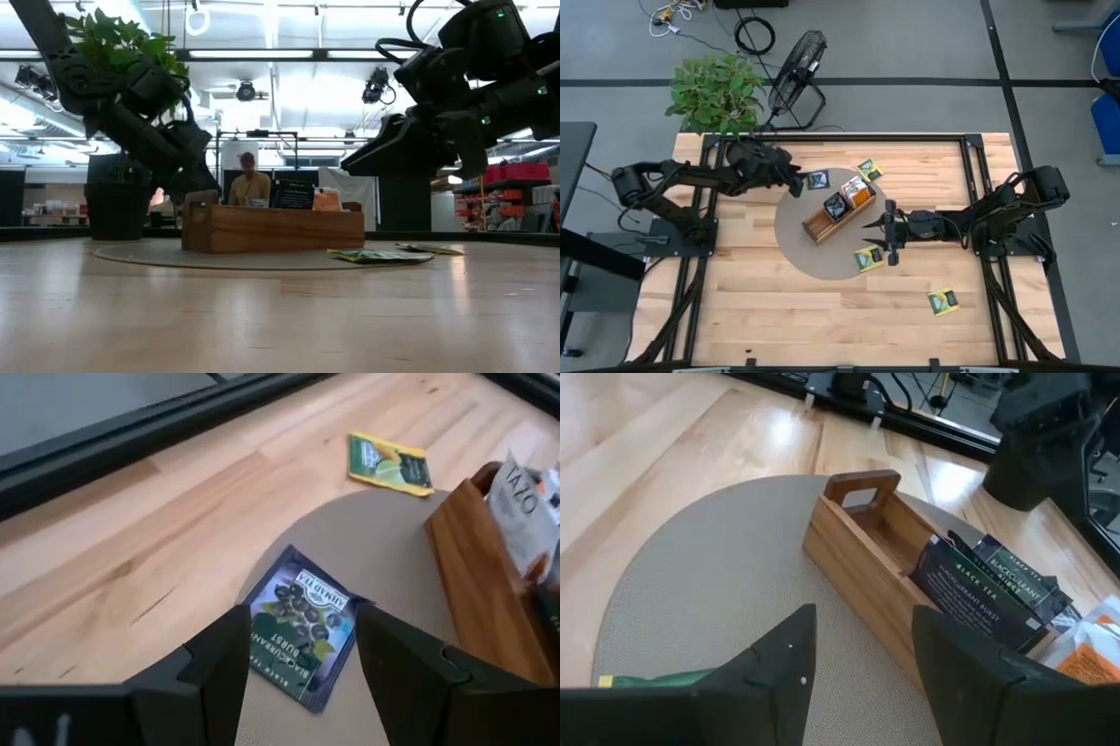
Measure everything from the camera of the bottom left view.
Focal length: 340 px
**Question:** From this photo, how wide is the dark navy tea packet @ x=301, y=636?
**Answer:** Looks like 2.6 inches.

